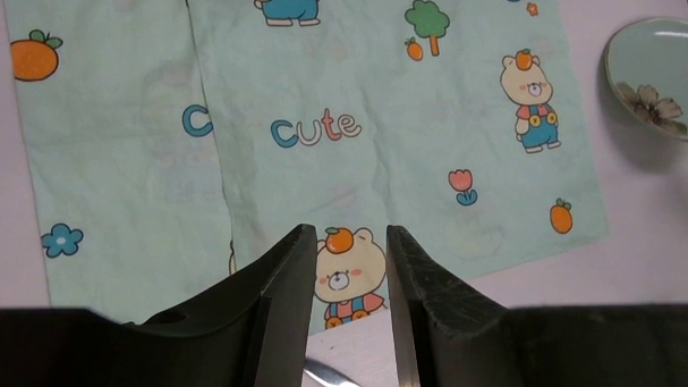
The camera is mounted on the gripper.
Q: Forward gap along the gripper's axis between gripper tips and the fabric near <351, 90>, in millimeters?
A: roughly 252mm
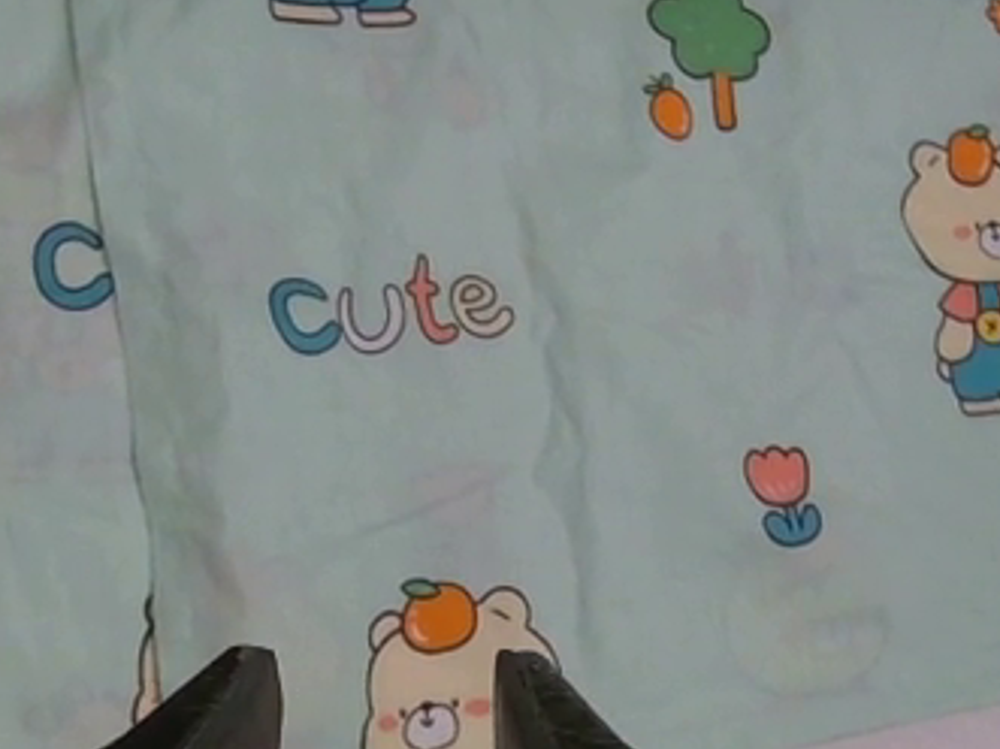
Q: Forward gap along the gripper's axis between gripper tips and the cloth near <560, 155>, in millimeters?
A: roughly 287mm
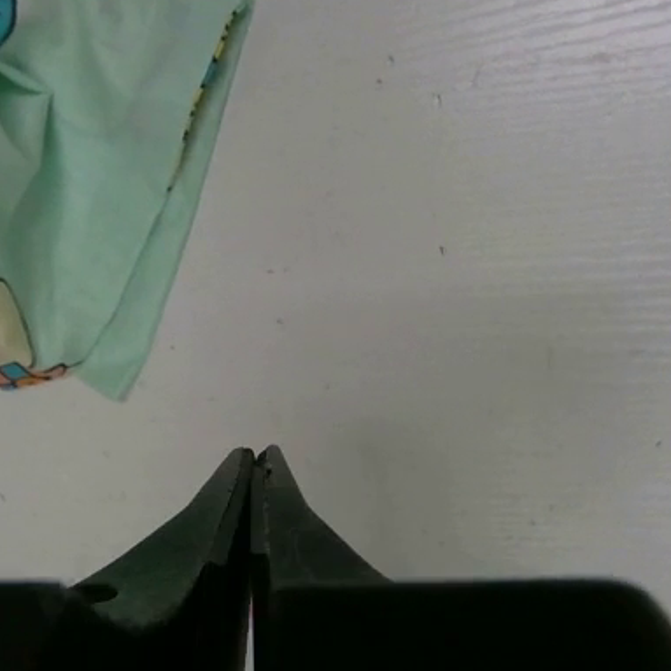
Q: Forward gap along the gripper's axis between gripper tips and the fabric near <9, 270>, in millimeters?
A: roughly 112mm
